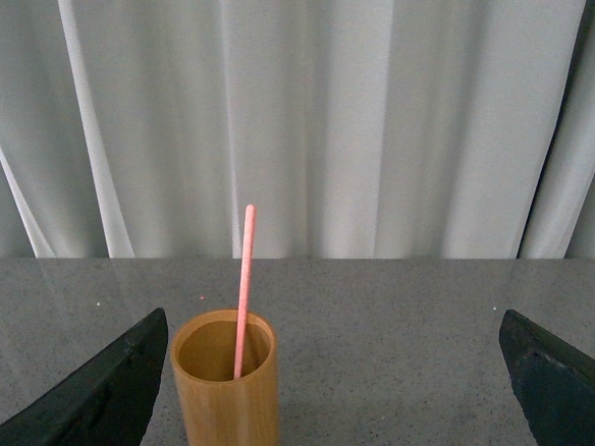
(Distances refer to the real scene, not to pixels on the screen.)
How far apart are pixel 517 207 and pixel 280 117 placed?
1.203 ft

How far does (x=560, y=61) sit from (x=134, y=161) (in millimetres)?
556

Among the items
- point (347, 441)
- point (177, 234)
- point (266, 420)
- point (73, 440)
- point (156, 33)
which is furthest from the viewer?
point (177, 234)

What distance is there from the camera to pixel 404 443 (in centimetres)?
37.1

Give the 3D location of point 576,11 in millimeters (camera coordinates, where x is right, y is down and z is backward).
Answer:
(316, -240, -464)

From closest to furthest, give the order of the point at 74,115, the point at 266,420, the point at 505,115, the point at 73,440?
the point at 73,440 → the point at 266,420 → the point at 505,115 → the point at 74,115

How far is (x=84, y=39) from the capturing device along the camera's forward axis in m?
0.464

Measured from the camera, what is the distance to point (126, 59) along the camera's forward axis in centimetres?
49.4

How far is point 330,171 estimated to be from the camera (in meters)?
0.579

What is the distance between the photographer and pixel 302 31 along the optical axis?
1.626 feet

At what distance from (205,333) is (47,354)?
0.863 feet

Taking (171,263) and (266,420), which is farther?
(171,263)

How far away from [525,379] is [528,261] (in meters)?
0.622

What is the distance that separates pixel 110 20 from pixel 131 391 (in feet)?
1.662

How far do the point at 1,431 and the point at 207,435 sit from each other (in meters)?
0.272

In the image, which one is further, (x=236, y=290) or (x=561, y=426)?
(x=236, y=290)

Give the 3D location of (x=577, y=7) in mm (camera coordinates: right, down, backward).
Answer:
(315, -243, -462)

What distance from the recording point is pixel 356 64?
498 millimetres

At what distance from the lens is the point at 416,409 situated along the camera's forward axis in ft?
1.317

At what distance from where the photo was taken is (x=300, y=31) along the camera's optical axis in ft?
1.622

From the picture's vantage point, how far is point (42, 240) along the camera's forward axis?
2.050 ft

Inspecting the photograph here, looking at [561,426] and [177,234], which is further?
[177,234]

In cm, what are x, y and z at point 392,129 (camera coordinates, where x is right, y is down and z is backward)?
(12.4, -12.1, -53.0)
